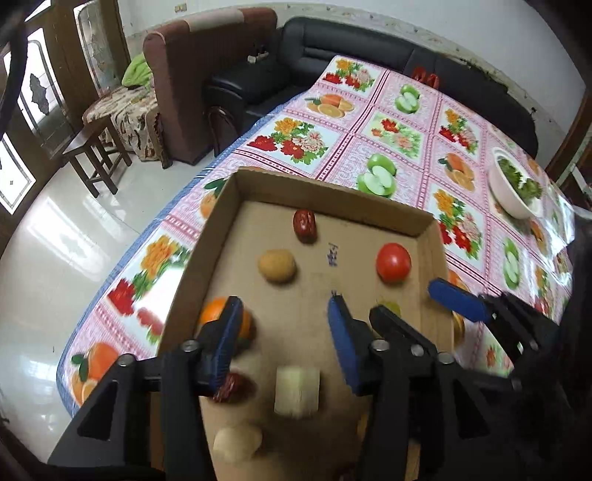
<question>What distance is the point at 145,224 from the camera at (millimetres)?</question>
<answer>around 1157 mm</answer>
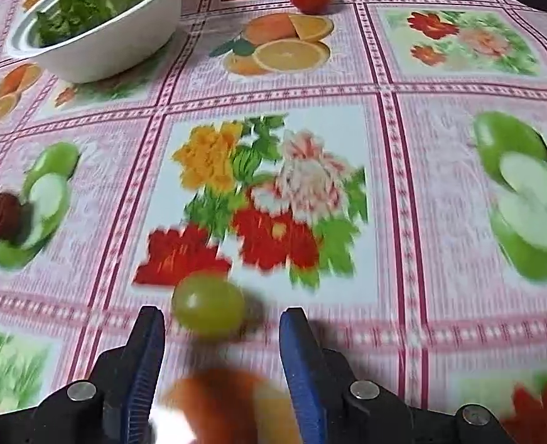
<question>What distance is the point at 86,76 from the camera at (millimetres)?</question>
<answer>around 228 mm</answer>
